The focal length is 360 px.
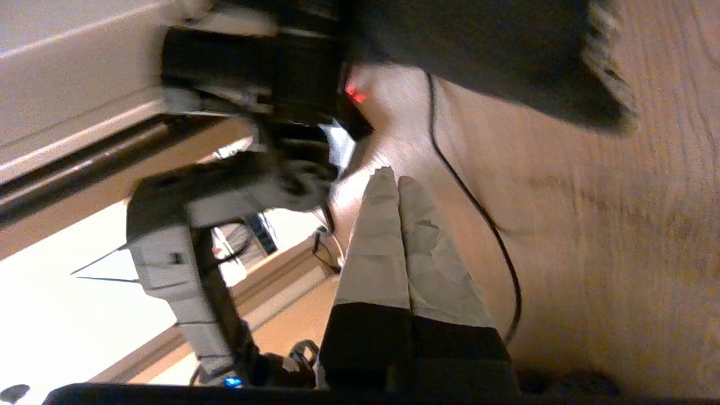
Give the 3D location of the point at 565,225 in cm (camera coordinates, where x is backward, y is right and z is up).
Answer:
(-47.0, 26.4, -2.8)

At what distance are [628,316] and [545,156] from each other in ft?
0.791

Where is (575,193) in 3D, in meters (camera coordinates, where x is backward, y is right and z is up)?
(-0.428, 0.253, 0.013)

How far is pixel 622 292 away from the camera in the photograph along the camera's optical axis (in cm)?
45.3

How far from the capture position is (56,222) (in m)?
0.546

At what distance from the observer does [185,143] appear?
0.622m

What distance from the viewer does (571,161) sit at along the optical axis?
41.0cm

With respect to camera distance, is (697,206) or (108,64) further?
(108,64)

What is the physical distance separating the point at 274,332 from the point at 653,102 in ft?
4.895

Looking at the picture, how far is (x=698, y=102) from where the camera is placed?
0.935 ft

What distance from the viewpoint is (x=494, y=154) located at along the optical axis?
0.505m

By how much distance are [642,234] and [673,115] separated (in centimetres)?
14.1

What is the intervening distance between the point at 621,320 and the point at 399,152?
444mm

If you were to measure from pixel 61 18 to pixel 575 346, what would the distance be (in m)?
0.856

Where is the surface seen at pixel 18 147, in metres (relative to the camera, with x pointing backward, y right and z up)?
(-0.423, -0.403, 0.067)

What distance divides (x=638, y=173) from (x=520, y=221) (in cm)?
19.5

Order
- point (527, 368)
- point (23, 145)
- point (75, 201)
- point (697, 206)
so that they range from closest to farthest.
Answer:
point (697, 206) → point (23, 145) → point (75, 201) → point (527, 368)

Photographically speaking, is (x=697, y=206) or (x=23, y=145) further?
(x=23, y=145)

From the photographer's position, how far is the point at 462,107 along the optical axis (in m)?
0.504

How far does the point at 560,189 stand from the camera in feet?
1.458

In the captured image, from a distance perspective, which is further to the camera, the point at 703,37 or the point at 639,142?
the point at 639,142

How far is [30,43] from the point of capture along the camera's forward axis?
414 millimetres

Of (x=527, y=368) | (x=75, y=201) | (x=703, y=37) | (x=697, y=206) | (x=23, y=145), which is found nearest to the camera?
(x=703, y=37)
